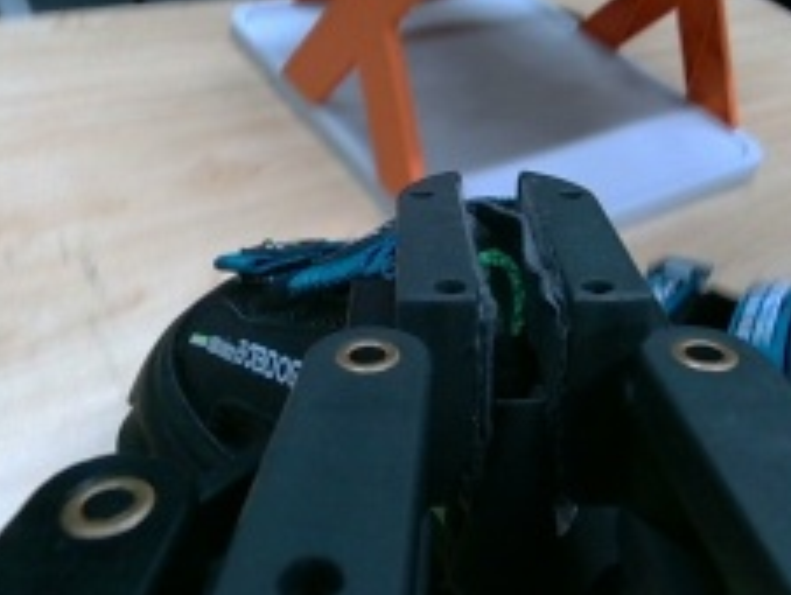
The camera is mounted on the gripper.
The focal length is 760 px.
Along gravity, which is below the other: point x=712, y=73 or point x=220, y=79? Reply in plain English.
The one that's lower is point x=220, y=79.
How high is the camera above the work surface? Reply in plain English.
The lens's height over the work surface is 23.4cm.
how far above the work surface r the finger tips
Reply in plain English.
To bring its tips level with the work surface, the hand must descend 16.7cm.
